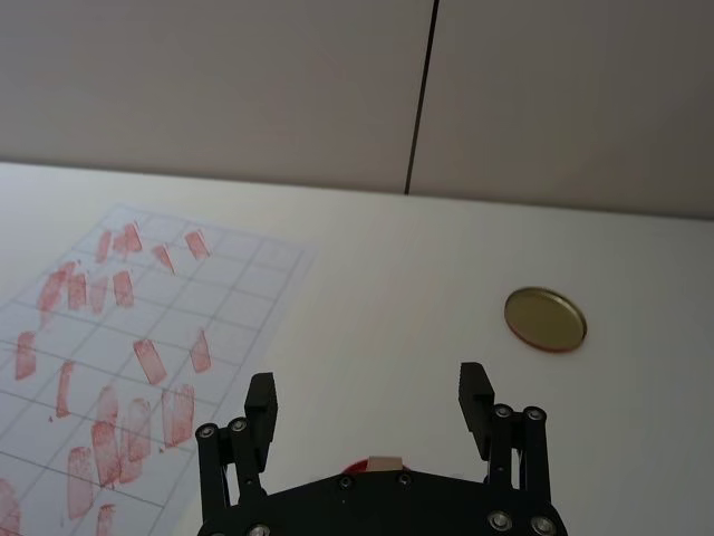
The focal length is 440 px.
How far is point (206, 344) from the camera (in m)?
0.33
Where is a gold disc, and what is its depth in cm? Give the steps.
Pixel: (543, 318)
Endpoints: (506, 300), (584, 339)
Size in pixels = √((584 − 506)² + (339 − 300)²) = 87 px
Actual size ≈ 7.0 cm
Distance = focal length × actual size ÷ size in pixels = 440 × 7.0 ÷ 87 = 35.4 cm
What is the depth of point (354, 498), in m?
0.11
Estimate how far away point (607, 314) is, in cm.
38.3
